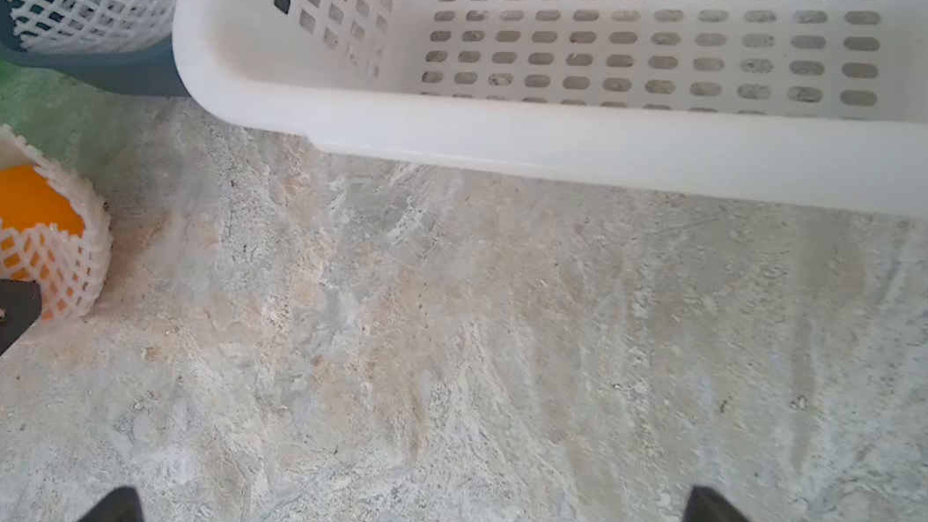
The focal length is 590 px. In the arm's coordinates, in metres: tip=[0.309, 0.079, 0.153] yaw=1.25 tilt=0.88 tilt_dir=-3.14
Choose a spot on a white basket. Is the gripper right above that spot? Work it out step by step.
White basket: pixel (592, 155)
Spot straight below the gripper: (544, 456)
Gap right in the picture: about 0.032 m
Gap up in the picture: about 0.068 m
Picture right, in the arm's axes = (cos(yaw), sin(yaw)) = (cos(1.25), sin(1.25)) = (0.315, 0.949)
Picture up, in the arm's axes = (-sin(yaw), cos(yaw)) = (-0.949, 0.315)
Move = gap right * picture right + gap up * picture up = 0.032 * (0.315, 0.949) + 0.068 * (-0.949, 0.315) = (-0.054, 0.052) m
New position = tip + move = (0.309, 0.079) + (-0.054, 0.052) = (0.255, 0.131) m
Length of the move = sqrt((-0.054)^2 + 0.052^2) = 0.075 m
Lined up (within 0.02 m)? 0.075 >= 0.02, so no
